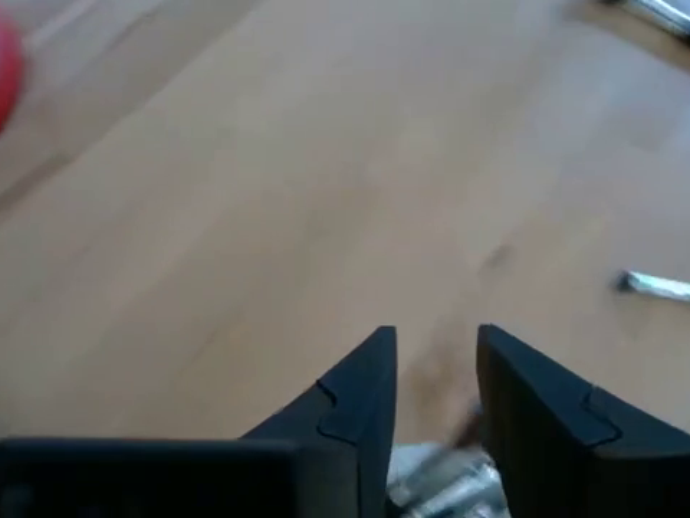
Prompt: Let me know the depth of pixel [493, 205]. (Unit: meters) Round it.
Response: 0.29 m.

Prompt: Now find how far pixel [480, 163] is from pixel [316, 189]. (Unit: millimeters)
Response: 107 mm.

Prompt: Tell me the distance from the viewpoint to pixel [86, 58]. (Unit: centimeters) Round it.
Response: 32 cm.

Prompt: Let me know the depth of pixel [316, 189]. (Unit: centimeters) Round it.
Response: 29 cm.

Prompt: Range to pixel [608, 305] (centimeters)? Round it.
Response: 27 cm.

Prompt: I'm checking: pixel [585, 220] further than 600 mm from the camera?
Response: No.

